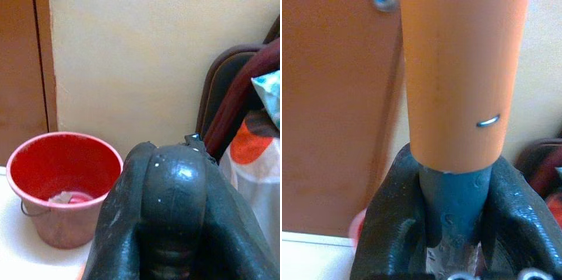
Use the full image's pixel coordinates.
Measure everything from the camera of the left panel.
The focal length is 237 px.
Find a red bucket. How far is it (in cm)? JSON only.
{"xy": [65, 181], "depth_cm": 79.7}
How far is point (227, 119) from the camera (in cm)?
56.6
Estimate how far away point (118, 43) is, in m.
0.585
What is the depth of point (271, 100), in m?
0.452
